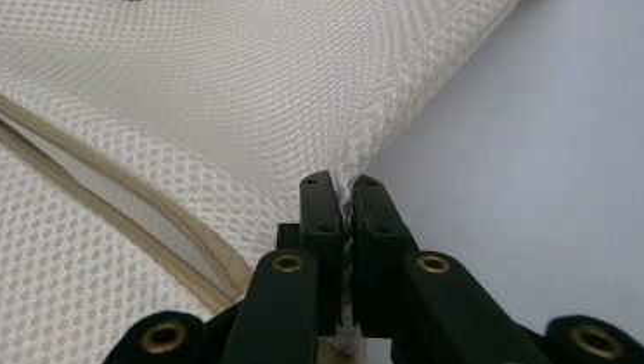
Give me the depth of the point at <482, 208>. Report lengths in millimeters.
142
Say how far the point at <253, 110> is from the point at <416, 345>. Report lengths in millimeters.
123
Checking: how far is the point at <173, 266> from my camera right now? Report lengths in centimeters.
10.1
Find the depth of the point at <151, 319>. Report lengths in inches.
2.2
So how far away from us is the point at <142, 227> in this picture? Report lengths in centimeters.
11.1
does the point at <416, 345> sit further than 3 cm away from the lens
yes
